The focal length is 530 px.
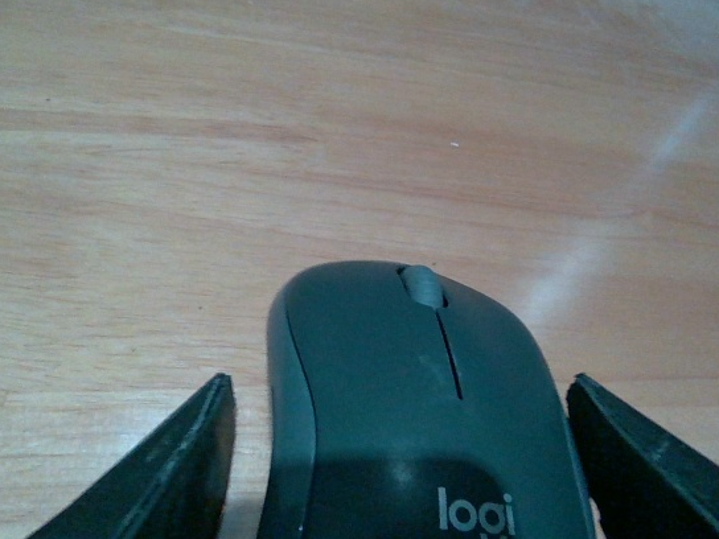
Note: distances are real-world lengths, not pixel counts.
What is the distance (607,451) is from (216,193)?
4.67 inches

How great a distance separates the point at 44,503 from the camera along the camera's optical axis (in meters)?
0.091

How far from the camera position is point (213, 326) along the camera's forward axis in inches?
4.93

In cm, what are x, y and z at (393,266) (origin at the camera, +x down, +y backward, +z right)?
(-0.1, -12.1, 0.8)

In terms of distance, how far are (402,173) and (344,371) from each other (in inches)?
4.03

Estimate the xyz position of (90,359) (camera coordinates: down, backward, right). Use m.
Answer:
(0.020, -0.113, -0.058)

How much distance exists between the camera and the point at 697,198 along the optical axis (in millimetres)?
217

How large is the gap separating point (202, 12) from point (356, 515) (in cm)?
21.1

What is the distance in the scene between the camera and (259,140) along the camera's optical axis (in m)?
0.174

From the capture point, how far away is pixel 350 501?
78 mm

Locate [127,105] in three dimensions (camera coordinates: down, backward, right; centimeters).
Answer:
(-5.3, -16.9, -7.5)

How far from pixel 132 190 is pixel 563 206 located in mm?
145

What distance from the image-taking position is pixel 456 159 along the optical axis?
194 mm

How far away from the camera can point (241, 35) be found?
213mm

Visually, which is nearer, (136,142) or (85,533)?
(85,533)

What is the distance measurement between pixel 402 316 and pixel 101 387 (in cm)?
6.5

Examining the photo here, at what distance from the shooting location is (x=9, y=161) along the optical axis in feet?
0.463

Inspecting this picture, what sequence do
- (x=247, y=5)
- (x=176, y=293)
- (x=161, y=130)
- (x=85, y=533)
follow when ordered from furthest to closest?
(x=247, y=5)
(x=161, y=130)
(x=176, y=293)
(x=85, y=533)

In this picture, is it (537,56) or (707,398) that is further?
(537,56)

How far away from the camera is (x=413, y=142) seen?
19.4 cm

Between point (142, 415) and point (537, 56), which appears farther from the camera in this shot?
point (537, 56)

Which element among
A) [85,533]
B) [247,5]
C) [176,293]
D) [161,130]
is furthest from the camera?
[247,5]

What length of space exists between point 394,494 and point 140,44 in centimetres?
18.5
